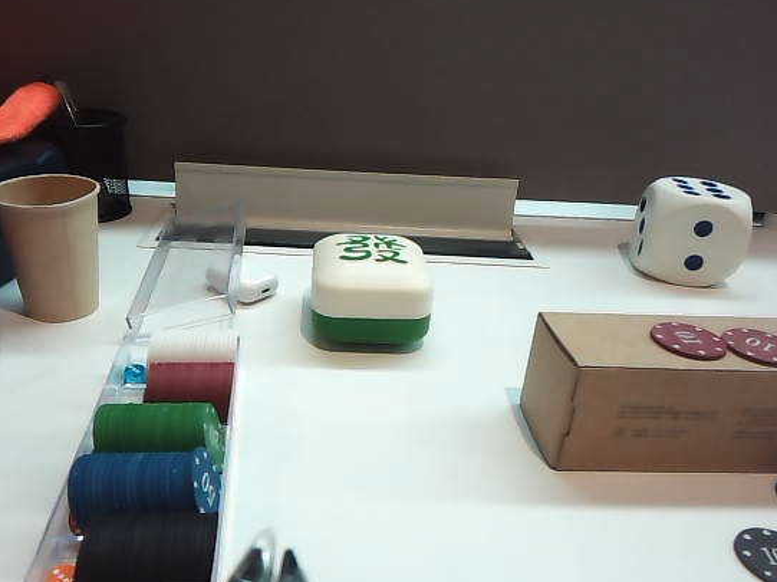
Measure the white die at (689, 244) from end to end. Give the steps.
Actual size ~ 9.8 cm
Opposite edges: (682, 283), (701, 180)
Size in pixels = sqrt((701 - 682)**2 + (283 - 180)**2) = 105 px
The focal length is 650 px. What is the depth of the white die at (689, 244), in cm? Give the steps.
Depth = focal length * actual size / size in pixels = 650 * 9.8 / 105 = 60.7 cm
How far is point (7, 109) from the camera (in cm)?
59.1
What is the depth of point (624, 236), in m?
0.713
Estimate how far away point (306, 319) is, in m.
0.510
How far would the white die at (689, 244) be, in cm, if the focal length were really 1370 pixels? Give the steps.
Depth = focal length * actual size / size in pixels = 1370 * 9.8 / 105 = 127.9 cm
